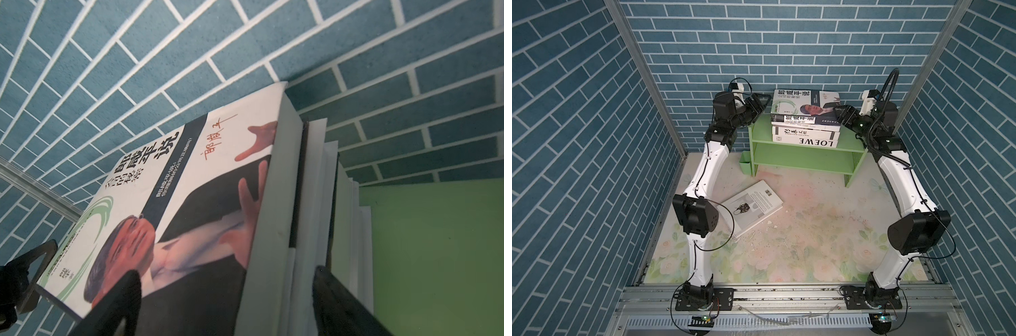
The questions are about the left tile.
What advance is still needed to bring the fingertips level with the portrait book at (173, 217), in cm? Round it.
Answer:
5 centimeters
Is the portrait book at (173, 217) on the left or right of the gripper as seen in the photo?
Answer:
Left
